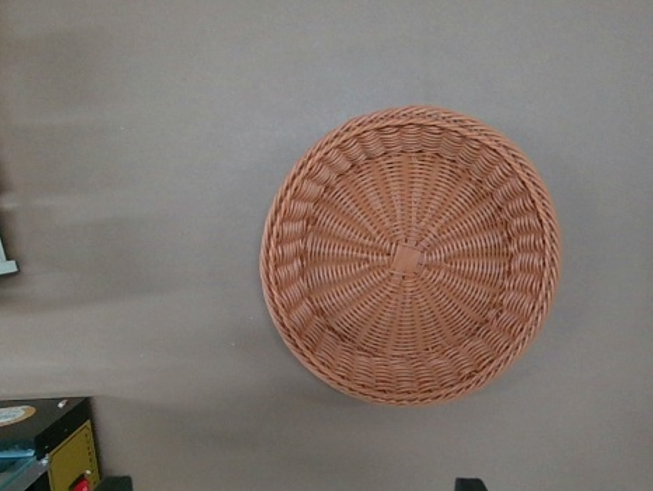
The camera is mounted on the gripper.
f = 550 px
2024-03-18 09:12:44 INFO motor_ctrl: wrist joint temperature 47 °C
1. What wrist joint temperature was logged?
47 °C
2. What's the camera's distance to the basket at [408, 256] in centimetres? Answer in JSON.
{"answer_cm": 57.4}
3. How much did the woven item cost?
I can't tell from the photo.
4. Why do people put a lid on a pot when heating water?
A lid traps heat and steam, so the water boils faster.
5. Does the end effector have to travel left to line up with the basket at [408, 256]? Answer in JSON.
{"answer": false}
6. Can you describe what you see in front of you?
I see a round, woven, reddish-brown basket on a plain grey surface. At the lower left there is part of a black and yellow object, and a small pale piece of something pokes in at the left edge. Two dark tips show at the bottom edge, probably my own gripper.
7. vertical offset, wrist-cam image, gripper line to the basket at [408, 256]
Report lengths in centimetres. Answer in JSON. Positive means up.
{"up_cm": 4.2}
